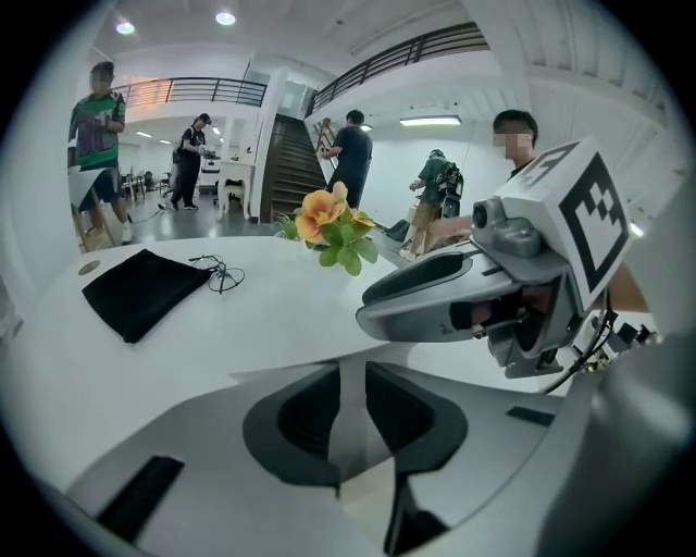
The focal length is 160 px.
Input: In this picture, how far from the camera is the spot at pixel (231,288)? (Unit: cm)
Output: 20
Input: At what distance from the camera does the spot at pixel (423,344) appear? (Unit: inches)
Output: 8
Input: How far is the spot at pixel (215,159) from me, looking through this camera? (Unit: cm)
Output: 302
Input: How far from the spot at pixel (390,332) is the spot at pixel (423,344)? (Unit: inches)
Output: 6
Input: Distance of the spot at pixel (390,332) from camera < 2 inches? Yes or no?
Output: no
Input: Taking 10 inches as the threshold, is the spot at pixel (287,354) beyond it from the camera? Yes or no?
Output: no
